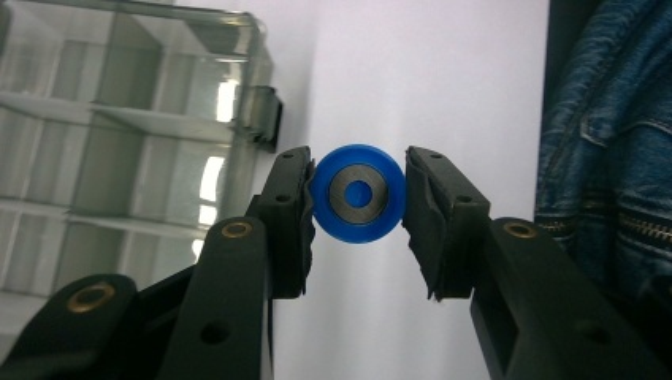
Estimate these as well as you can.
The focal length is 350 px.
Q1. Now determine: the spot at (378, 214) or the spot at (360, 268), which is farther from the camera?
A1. spot at (360, 268)

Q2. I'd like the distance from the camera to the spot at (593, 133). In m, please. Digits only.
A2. 0.193

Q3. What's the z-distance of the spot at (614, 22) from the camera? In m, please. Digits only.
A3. 0.233

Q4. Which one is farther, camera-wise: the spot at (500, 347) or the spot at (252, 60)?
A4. spot at (252, 60)

